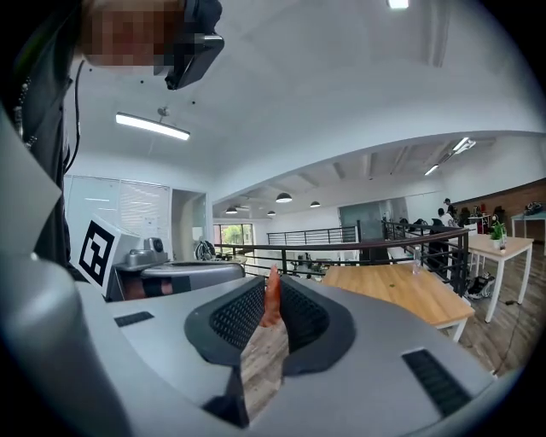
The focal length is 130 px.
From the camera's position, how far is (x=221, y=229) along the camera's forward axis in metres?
6.685

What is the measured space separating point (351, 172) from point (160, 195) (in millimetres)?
6580

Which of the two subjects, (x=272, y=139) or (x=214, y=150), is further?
(x=214, y=150)

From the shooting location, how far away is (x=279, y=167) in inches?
74.47

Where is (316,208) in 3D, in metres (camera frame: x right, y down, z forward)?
(2.342, -0.466, 6.736)

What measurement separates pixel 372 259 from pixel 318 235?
5.565m

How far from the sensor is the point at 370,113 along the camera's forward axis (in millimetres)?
1100

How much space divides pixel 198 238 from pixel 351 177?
21.316 feet

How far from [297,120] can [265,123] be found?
721 millimetres

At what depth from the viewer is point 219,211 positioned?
585.4cm

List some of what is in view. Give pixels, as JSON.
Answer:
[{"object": "wooden table", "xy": [401, 288]}, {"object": "railing", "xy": [375, 248]}, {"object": "orange shrimp", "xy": [271, 301]}]

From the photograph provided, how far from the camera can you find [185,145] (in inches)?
98.25

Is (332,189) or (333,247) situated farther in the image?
(332,189)

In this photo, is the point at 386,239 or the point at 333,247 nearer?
the point at 333,247

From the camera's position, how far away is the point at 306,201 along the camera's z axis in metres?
7.001

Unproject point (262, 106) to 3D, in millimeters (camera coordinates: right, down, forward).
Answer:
(-214, -2145, 2037)

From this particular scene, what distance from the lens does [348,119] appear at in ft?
4.190

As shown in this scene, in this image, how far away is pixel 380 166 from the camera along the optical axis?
4149mm
